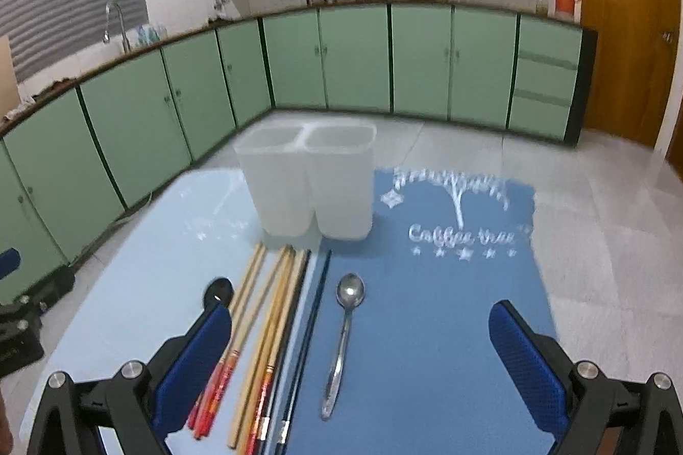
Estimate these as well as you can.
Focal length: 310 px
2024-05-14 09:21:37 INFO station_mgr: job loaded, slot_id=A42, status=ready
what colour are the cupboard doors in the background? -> The cupboard doors are light green.
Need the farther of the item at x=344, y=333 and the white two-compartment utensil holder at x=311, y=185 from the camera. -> The white two-compartment utensil holder.
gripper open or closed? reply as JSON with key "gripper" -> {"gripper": "open"}
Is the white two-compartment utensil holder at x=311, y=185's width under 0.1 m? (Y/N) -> N.
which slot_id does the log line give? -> Slot A42
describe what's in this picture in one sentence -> A gripper's view of a table with chopsticks, spoons and a translucent white two-part holder on it, in a room lined with cupboards.
